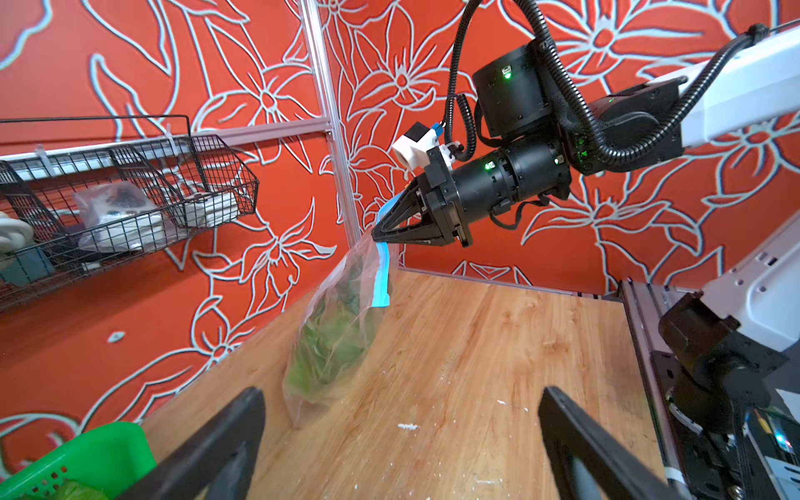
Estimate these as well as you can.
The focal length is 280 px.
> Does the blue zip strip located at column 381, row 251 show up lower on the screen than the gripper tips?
no
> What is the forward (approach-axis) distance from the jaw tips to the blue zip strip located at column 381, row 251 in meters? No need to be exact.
~0.17 m
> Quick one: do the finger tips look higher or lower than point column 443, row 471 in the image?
higher
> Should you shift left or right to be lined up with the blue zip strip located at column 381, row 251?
left
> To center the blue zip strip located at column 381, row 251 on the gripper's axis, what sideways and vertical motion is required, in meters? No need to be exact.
0.02 m left and 0.04 m down
